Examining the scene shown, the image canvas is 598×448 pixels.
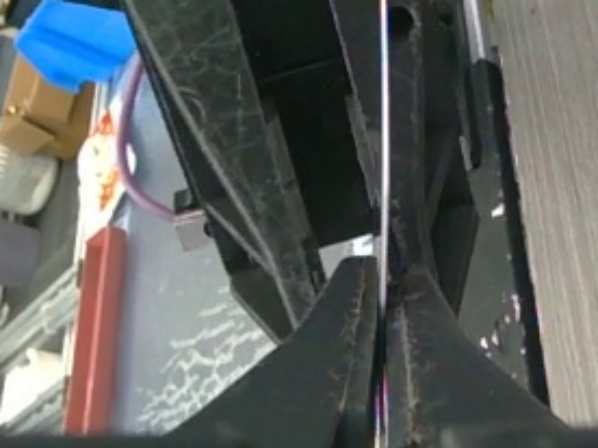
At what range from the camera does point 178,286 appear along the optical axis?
795 mm

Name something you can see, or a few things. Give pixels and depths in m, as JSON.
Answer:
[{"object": "black credit card", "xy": [384, 98], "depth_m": 0.188}]

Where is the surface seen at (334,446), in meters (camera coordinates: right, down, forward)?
(0.003, 0.018, 0.076)

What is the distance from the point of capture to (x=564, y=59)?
49.4cm

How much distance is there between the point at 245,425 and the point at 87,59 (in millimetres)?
1012

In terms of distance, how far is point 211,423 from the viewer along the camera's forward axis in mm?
84

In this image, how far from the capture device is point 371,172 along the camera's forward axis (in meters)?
0.19

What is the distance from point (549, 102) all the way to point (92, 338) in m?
0.51

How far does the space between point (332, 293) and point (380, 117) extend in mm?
74

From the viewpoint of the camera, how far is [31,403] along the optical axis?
3.086 feet

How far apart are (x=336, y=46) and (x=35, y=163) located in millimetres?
3553

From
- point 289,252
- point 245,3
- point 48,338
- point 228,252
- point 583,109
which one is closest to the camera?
point 289,252

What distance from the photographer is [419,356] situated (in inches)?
3.92

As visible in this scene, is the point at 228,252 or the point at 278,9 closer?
the point at 278,9

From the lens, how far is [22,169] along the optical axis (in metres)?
3.60

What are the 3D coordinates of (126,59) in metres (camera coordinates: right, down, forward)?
(-0.187, -0.183, 1.051)

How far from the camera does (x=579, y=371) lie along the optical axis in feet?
1.42

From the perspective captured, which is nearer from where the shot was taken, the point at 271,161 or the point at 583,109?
the point at 271,161
